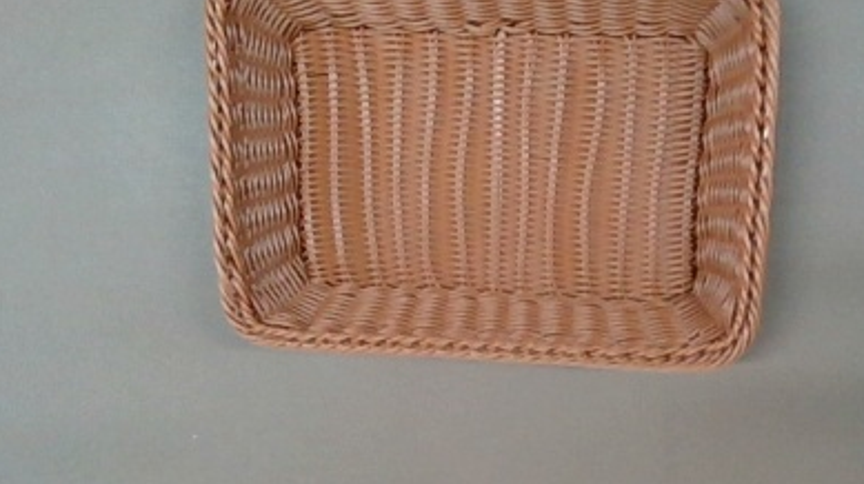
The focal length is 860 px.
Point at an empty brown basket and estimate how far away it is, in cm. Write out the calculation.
Pixel: (496, 160)
Edge pixels: (211, 145), (770, 166)
Size in pixels = sqrt((770 - 211)^2 + (166 - 145)^2) = 559 px
Real size ≈ 34.6 cm
Depth = focal length * real size / size in pixels = 860 * 34.6 / 559 = 53.2 cm
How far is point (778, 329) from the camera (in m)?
0.599
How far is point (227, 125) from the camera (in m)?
0.535
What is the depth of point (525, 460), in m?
0.628
